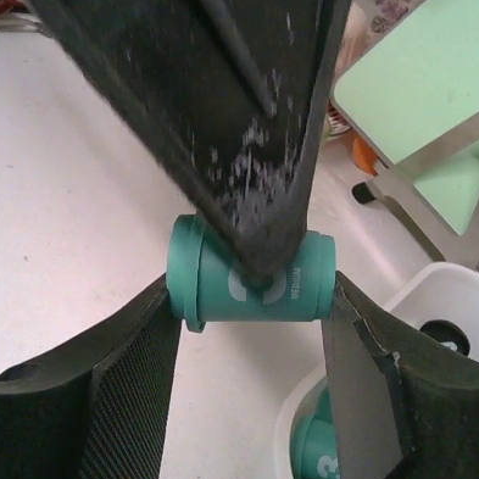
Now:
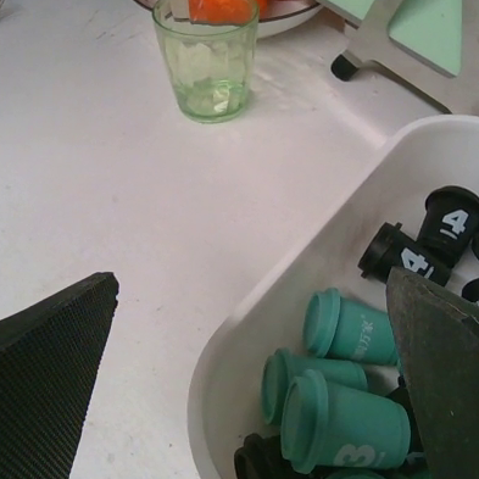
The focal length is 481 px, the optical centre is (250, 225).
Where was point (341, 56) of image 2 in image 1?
[364, 184]
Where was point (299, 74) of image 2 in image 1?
[326, 185]
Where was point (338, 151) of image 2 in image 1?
[352, 261]
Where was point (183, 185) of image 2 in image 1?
hidden
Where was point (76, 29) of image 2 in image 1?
hidden
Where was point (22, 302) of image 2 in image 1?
[75, 305]
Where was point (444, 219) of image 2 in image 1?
hidden
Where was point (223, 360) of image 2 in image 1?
[298, 410]
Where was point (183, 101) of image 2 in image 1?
hidden
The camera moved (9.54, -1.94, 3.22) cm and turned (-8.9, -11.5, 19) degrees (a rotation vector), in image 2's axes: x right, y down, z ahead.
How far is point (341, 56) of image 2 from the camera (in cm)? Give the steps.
Match in image 1: (364, 184)
Lens distortion: small
With the camera's turn undone = (364, 184) rotated by (8.9, 11.5, -19) degrees = (441, 47)
Parallax in x = 441 - 341 = 100 px
Pixels from centre = 441 - 250 = 191 px
Depth = (focal length * move right - pixels from centre * move ahead) / parallax = (481 * 9.54 - 191 * 3.22) / 100 = (4588.74 - 615.02) / 100 = 3973.72 / 100 = 39.7 cm
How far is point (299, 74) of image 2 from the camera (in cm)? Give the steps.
Match in image 1: (326, 185)
Lens distortion: small
With the camera's turn undone = (326, 185) rotated by (8.9, 11.5, -19) degrees = (400, 64)
Parallax in x = 400 - 299 = 101 px
Pixels from centre = 400 - 250 = 150 px
Depth = (focal length * move right - pixels from centre * move ahead) / parallax = (481 * 9.54 - 150 * 3.22) / 101 = (4588.74 - 483) / 101 = 4105.74 / 101 = 40.7 cm
